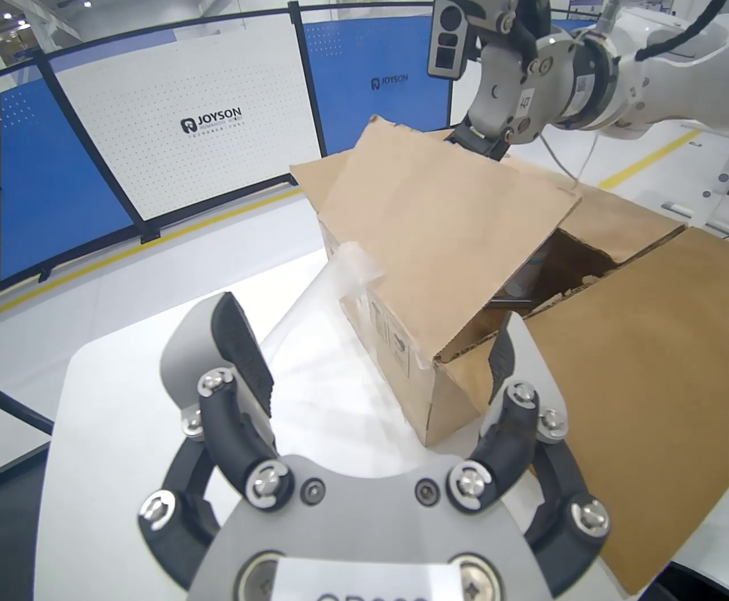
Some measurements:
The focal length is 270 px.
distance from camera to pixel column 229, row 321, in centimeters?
That's 9.4 cm.
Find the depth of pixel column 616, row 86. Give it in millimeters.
180 mm, roughly.
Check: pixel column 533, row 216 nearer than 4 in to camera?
no
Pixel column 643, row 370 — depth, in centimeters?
14.0 cm or so.
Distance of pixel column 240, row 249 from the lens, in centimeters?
I'd estimate 174.3 cm.
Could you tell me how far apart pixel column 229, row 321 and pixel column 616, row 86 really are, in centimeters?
That's roughly 29.7 cm.
